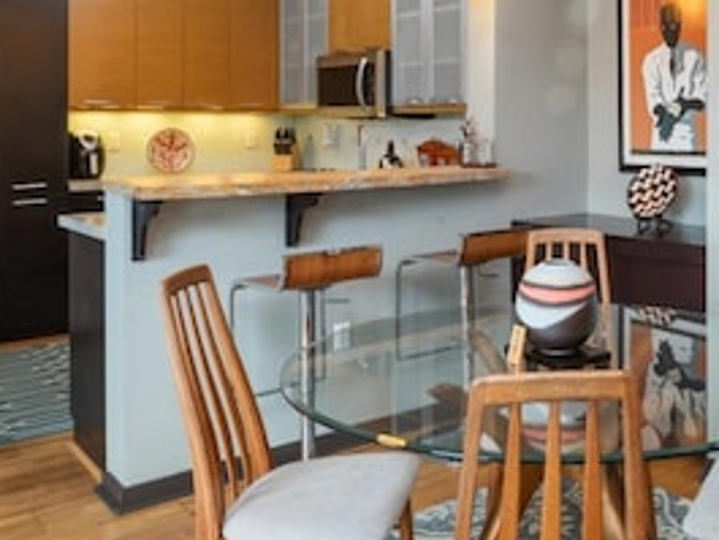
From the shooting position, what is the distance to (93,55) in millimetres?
6112

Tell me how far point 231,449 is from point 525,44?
104 inches

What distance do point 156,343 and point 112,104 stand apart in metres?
3.16

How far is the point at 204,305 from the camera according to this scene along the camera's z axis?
91.9 inches

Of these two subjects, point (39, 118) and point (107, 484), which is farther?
point (39, 118)

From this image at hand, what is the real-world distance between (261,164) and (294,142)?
32cm

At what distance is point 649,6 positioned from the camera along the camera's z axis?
398cm

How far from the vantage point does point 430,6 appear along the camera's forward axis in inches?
188

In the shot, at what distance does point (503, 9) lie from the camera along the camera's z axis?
410cm

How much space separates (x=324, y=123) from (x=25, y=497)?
3669mm

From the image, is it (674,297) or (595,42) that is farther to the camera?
(595,42)

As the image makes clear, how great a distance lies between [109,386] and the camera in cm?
348

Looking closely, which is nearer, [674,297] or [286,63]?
[674,297]

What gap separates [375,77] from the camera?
5.19 metres

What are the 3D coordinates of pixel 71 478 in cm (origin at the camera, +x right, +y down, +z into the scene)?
(-106, 78, 376)

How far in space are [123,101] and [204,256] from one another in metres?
3.09

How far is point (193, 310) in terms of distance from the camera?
7.47 ft

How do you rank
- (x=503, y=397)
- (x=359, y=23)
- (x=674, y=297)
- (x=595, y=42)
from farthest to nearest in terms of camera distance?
1. (x=359, y=23)
2. (x=595, y=42)
3. (x=674, y=297)
4. (x=503, y=397)

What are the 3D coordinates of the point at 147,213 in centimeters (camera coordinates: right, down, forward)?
(-71, -21, 330)

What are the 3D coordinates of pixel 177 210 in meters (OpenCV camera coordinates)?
(-0.63, -0.22, 3.41)

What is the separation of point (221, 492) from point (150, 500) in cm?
147

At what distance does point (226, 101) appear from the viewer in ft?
21.5

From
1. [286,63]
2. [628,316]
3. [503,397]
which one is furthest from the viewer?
[286,63]
